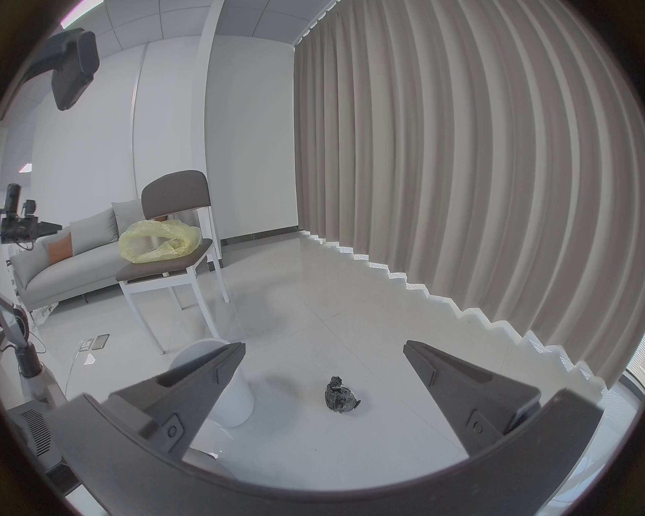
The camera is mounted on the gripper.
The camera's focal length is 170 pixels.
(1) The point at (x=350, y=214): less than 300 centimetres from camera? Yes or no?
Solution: yes
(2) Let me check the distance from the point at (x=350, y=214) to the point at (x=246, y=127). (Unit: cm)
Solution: Roughly 169.8 centimetres in a straight line.
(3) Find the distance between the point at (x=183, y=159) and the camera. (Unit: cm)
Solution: Maybe 105.4 centimetres.
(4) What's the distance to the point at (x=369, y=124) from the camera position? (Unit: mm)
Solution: Maybe 1136 millimetres.
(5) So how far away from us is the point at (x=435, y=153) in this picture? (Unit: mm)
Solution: 791 millimetres, roughly.
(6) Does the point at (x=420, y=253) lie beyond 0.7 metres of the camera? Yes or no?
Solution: yes
